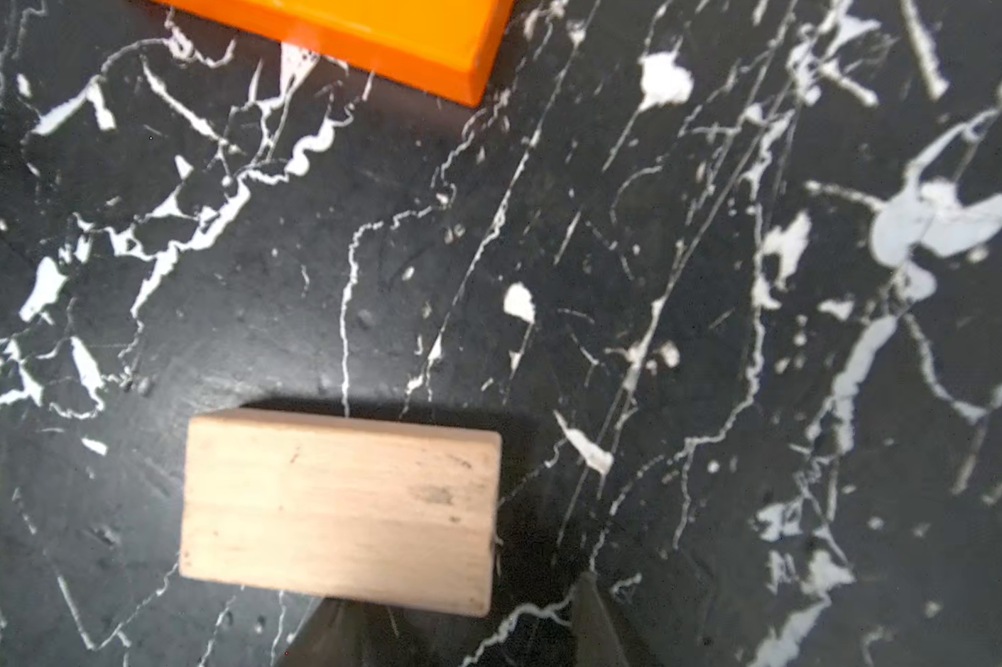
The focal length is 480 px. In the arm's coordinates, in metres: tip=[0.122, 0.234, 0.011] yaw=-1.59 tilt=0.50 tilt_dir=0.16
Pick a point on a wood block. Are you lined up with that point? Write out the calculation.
Wood block: pixel (330, 506)
Spot straight below the gripper: (474, 600)
Offset right in the picture ≈ -0.022 m
Offset up in the picture ≈ 0.024 m
Picture right, in the arm's axes = (cos(yaw), sin(yaw)) = (cos(-1.59), sin(-1.59)) = (-0.019, -1.000)
Picture up, in the arm's axes = (-sin(yaw), cos(yaw)) = (1.000, -0.019)
Move = offset right × picture right + offset up × picture up = -0.022 × (-0.019, -1.000) + 0.024 × (1.000, -0.019) = (0.024, 0.022) m
Target = tip + move = (0.122, 0.234) + (0.024, 0.022) = (0.146, 0.256) m
Length of the move = √(0.024² + 0.022²) = 0.033 m
Lined up (within 0.02 m)? 0.033 ≥ 0.02, so no
